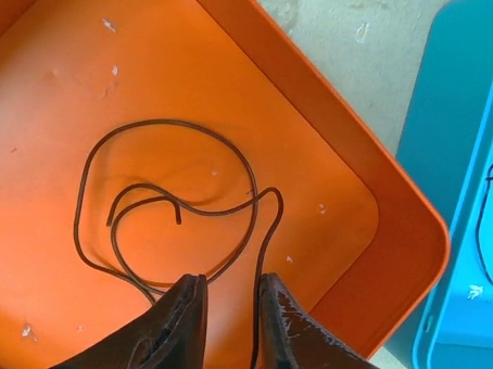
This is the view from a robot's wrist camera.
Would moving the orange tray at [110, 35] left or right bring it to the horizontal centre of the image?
right
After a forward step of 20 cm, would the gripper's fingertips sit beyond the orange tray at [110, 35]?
Yep.
